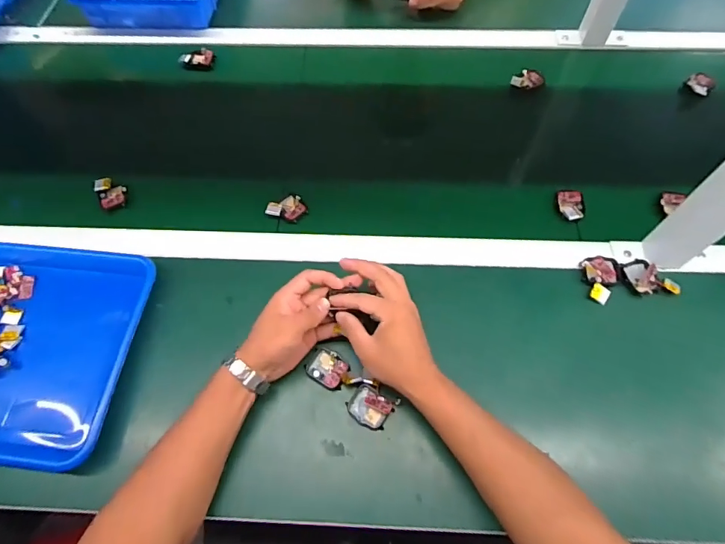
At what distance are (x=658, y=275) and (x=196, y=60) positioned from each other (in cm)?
76.9

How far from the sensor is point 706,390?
0.49 metres

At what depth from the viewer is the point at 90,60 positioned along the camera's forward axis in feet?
3.45

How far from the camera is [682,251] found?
514 mm

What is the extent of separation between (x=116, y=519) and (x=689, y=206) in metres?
0.65

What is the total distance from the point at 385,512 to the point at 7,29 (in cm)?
98.9

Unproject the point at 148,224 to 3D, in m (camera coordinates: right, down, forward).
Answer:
(-0.385, -0.085, 0.786)

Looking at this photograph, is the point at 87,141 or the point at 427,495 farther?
the point at 87,141

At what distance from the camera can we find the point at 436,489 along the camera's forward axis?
446 millimetres

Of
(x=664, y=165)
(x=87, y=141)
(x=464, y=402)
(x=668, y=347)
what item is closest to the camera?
(x=464, y=402)

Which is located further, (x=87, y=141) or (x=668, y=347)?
(x=87, y=141)

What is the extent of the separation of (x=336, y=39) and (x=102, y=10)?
40.7 centimetres

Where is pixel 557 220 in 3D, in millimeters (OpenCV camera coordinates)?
(262, -70, 585)

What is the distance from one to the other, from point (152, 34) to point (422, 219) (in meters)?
0.62

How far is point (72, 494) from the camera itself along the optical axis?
1.568ft

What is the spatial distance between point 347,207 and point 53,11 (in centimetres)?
75.0

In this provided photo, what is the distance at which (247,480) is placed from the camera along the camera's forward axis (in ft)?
1.46

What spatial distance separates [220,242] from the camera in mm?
825

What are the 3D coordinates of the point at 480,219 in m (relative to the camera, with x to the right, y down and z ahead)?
(0.166, -0.074, 0.616)

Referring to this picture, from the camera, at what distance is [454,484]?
0.44 meters

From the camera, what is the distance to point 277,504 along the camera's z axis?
0.44 meters

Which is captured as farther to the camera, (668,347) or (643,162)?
(643,162)

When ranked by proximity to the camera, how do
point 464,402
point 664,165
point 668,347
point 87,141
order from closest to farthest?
1. point 464,402
2. point 668,347
3. point 664,165
4. point 87,141
